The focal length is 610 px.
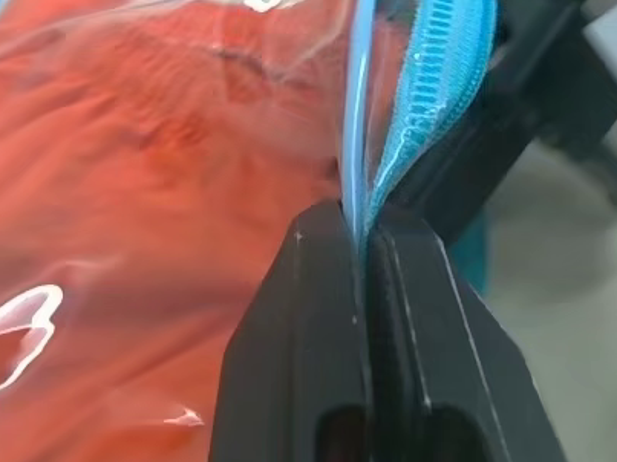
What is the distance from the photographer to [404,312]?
0.066 m

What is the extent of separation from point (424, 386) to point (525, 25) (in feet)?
0.382

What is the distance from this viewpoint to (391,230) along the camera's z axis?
77 millimetres

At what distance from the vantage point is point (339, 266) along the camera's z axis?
73 mm

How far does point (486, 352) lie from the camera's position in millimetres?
64

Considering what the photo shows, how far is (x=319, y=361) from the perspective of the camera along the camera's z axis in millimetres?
62

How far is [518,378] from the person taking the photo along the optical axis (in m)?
0.063

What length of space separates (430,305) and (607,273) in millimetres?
161

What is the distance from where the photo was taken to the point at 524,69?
144 mm

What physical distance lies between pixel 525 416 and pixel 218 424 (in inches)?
1.18

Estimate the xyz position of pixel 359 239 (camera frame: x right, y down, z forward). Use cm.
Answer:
(0.7, 0.1, 8.0)

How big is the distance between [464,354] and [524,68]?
0.103 metres

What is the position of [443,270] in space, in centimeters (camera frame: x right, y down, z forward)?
(1.6, 0.5, 7.2)

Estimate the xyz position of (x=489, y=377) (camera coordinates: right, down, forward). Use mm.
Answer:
(18, 15, 62)

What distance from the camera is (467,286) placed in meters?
0.071

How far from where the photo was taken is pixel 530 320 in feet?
0.631
